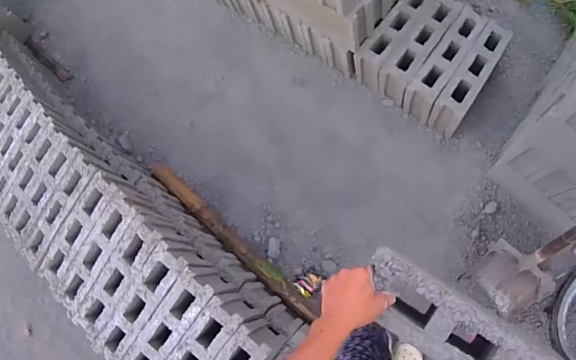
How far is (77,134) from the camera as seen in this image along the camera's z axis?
138.0cm

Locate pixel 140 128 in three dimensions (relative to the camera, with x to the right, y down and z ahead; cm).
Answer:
(-61.9, -21.4, 165.3)

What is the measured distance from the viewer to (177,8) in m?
1.77

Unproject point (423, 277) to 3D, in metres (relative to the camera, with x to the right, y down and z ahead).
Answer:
(0.195, 0.141, 0.569)

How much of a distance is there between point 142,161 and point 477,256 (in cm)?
130.3

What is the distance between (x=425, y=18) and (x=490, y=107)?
0.40 m

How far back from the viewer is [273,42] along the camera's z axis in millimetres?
1603

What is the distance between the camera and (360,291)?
1.806ft

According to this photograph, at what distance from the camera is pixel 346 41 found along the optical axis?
1.21m

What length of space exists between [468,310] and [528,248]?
0.85 m

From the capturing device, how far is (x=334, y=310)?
21.17 inches

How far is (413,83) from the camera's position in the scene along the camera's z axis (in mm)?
1226

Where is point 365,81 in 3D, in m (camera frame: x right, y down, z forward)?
(0.271, -0.350, 1.427)

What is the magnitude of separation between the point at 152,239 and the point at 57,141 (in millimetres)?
485

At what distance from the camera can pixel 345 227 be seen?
1378mm

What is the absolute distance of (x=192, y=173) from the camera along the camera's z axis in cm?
154.6

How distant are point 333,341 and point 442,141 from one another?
103.9cm
